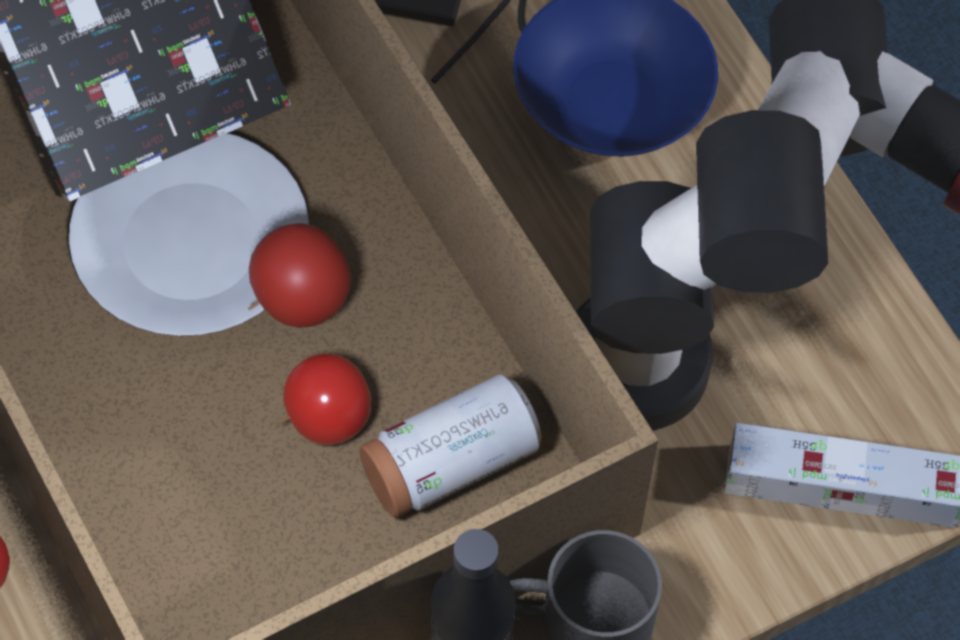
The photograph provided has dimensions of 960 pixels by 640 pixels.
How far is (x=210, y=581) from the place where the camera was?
1935mm

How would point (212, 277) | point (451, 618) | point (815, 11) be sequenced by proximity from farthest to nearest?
1. point (212, 277)
2. point (815, 11)
3. point (451, 618)

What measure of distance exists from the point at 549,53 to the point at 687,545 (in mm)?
458

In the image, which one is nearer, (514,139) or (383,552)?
(383,552)

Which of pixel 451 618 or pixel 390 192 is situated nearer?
pixel 451 618

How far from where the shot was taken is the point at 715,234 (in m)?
1.761

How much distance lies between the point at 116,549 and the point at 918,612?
3.681ft

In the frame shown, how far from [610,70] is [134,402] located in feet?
1.648

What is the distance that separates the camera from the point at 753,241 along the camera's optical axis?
175.5cm

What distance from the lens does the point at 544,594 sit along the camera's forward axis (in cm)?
193.8

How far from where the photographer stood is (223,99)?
2.040 metres

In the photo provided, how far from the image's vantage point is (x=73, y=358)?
2023 mm

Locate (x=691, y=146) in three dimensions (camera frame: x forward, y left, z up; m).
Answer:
(2.134, -0.179, 0.147)

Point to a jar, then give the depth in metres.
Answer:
(451, 445), 1.922 metres

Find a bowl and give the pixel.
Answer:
[615,73]

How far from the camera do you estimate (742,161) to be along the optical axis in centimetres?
177.2

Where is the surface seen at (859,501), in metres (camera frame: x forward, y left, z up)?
(1.956, -0.294, -0.141)

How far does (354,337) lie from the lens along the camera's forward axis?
203.7 cm

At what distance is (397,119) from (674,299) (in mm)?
330
